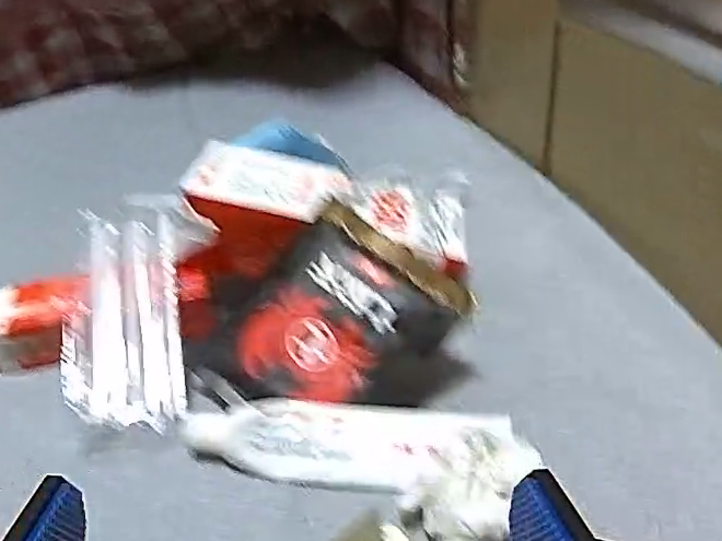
Quick one: is the black snack packet at (347,306) under 10 centimetres wide?
yes

